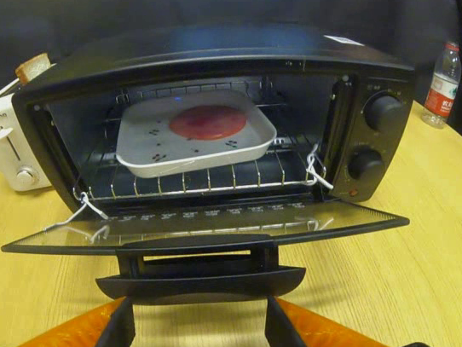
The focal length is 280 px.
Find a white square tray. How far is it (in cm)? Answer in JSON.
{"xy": [154, 152], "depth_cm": 23.7}
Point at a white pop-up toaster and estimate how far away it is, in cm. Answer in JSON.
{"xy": [9, 141], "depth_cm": 25.5}
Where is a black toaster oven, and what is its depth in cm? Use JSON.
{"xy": [214, 62], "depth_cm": 14.1}
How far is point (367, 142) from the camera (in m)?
0.20
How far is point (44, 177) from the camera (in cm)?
30.8
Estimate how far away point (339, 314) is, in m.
0.18
